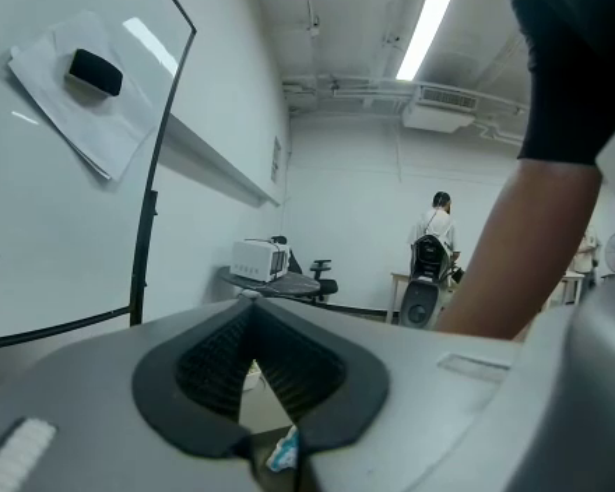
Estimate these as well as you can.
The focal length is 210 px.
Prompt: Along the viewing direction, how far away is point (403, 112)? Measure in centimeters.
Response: Depth: 309.9 centimeters.

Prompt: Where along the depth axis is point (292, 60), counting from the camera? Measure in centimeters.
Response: Around 212.3 centimeters.

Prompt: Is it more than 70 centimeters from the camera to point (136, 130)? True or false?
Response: False.

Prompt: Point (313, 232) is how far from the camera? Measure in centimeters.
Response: The camera is 333.8 centimeters from point (313, 232).

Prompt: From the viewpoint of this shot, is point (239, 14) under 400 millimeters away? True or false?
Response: False.

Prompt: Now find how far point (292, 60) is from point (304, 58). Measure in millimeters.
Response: Around 159 millimeters.

